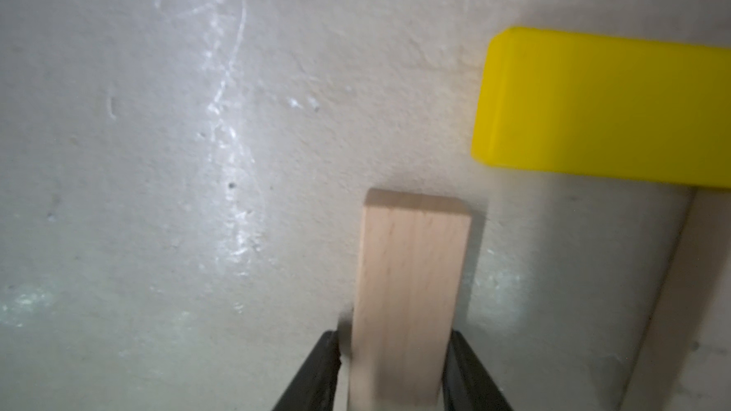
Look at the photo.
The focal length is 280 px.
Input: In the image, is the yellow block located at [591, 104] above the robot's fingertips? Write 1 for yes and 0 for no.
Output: 1
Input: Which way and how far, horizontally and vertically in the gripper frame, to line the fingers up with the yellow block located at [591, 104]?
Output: right by 4.7 cm; up by 7.6 cm
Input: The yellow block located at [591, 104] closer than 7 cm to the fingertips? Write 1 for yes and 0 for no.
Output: 0
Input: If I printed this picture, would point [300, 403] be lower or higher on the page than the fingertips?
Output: lower
